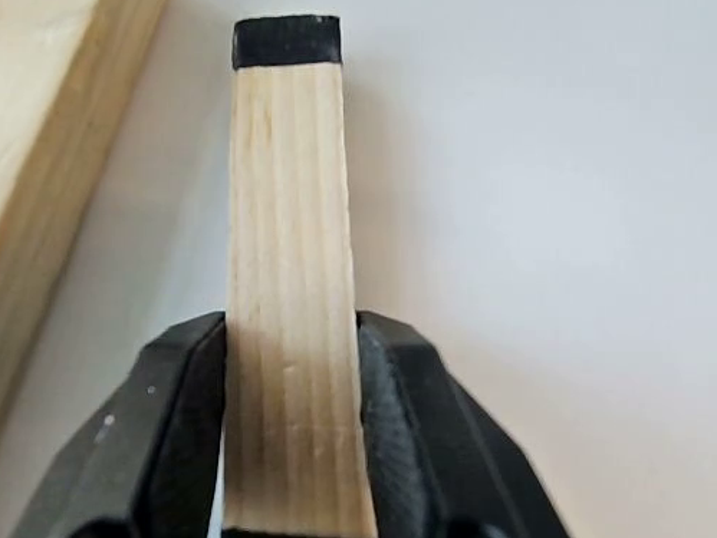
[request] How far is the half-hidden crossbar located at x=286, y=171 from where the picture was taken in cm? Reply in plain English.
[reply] 10.5 cm.
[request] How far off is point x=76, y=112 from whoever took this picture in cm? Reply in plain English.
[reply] It's about 10.7 cm away.
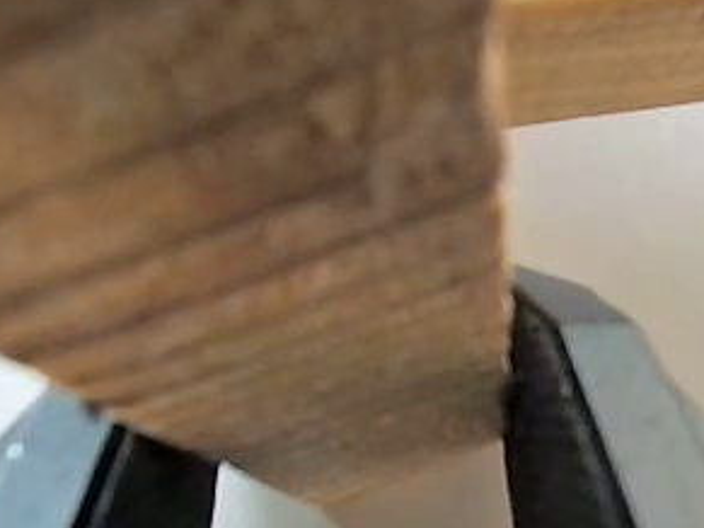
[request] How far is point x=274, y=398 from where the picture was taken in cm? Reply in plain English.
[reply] 6.5 cm.
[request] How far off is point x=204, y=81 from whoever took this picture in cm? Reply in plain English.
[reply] It's about 3.9 cm away.
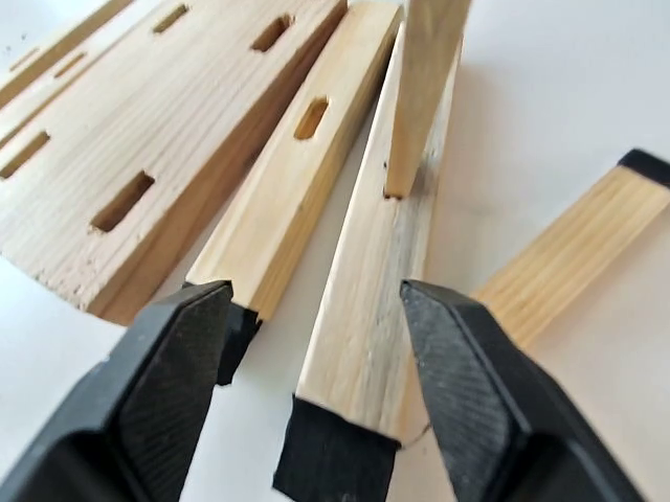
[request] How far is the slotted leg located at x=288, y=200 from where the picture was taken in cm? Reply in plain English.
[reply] 13.8 cm.
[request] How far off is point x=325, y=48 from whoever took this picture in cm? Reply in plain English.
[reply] It's about 17.7 cm away.
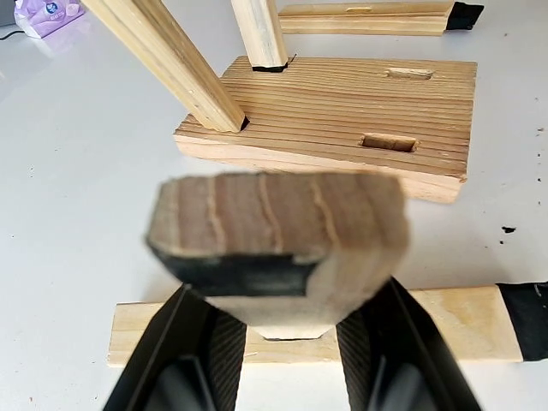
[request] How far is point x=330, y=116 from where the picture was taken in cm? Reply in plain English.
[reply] 20.3 cm.
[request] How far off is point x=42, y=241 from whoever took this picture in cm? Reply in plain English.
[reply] It's about 22.0 cm away.
